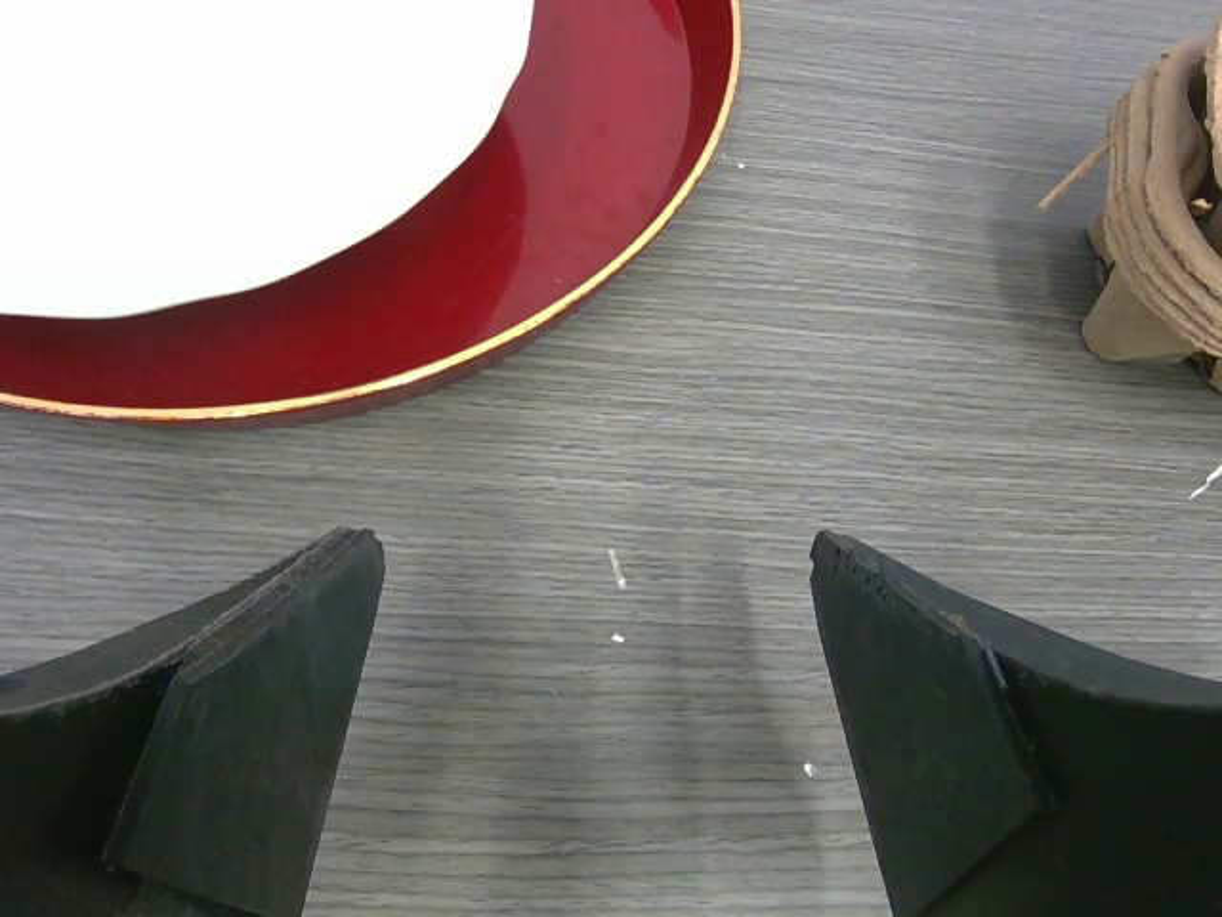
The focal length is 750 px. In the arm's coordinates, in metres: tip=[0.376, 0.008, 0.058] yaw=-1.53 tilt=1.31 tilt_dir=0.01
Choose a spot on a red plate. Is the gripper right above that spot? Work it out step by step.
Red plate: pixel (600, 144)
Spot straight below the gripper: (581, 608)
Error right in the picture ~ 0.004 m
Error up in the picture ~ 0.146 m
Picture right, in the arm's axes = (cos(yaw), sin(yaw)) = (cos(-1.53), sin(-1.53)) = (0.041, -0.999)
Picture up, in the arm's axes = (-sin(yaw), cos(yaw)) = (0.999, 0.041)
Move = error right * picture right + error up * picture up = 0.004 * (0.041, -0.999) + 0.146 * (0.999, 0.041) = (0.146, 0.002) m
Goal = tip + move = (0.376, 0.008) + (0.146, 0.002) = (0.522, 0.010) m
Length of the move = sqrt(0.146**2 + 0.002**2) = 0.146 m
Lined up (within 0.02 m)? 0.146 >= 0.02, so no
